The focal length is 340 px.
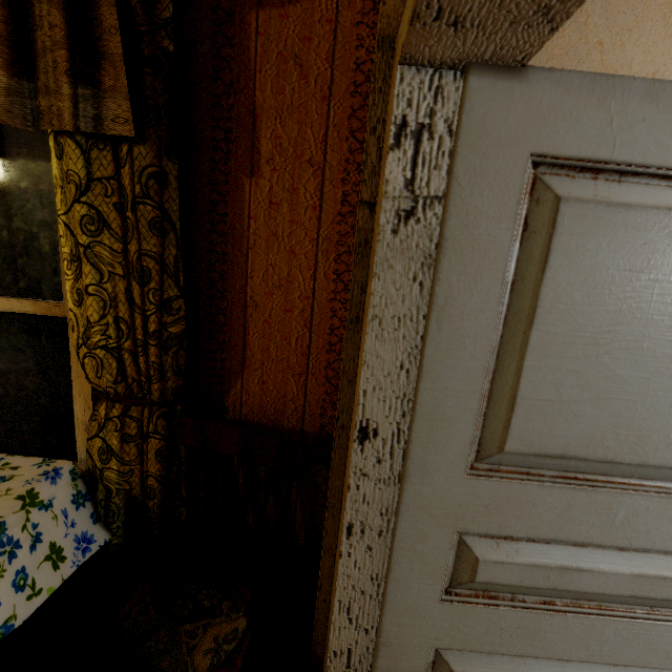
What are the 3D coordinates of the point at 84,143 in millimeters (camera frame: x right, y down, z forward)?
(-802, -614, 1071)

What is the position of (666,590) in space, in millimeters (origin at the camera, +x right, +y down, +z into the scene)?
(831, 641, 846)

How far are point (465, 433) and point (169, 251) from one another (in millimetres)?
1085

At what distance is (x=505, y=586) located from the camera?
0.86 metres

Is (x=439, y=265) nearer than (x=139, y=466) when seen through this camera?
Yes

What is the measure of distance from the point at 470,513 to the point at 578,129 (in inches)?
33.2

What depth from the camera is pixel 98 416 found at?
131 cm

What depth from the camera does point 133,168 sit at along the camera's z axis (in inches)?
41.9

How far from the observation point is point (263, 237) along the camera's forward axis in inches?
50.8

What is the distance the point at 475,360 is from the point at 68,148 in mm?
1352

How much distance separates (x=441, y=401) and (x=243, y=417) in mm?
969

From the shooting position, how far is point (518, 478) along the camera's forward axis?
2.60ft

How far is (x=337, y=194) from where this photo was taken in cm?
125

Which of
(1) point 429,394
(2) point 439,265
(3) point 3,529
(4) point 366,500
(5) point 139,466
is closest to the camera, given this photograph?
(2) point 439,265

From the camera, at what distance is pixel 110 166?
1.11m

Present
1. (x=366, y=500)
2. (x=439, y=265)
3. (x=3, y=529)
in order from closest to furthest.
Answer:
(x=439, y=265), (x=366, y=500), (x=3, y=529)

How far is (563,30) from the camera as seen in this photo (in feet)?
3.72

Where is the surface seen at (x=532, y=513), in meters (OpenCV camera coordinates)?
(0.47, 0.43, 0.80)

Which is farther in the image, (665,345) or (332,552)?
(332,552)

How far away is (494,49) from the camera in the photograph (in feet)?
1.87

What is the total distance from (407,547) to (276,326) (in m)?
0.88

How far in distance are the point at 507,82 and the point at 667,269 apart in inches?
19.3

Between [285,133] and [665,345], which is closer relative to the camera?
[665,345]
